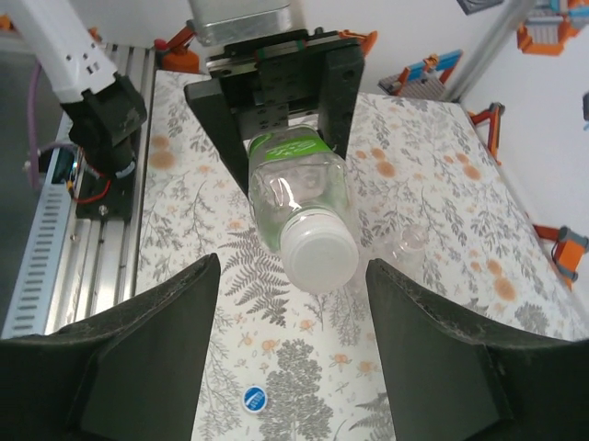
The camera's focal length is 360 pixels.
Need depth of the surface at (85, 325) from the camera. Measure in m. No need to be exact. 0.08 m.
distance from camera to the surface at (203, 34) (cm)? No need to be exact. 16 cm.
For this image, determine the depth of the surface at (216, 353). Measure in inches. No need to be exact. 17 in.
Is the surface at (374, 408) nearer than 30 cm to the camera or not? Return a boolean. False
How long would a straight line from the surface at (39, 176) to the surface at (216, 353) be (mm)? 361 mm.
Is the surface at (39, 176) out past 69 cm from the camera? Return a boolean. False
